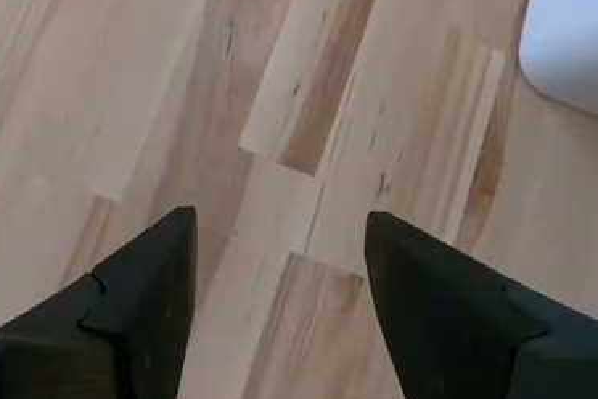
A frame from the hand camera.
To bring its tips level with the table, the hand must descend 6 inches.
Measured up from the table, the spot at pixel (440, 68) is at 0 inches.
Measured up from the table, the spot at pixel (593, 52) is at 2 inches.
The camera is 10 inches above the table.
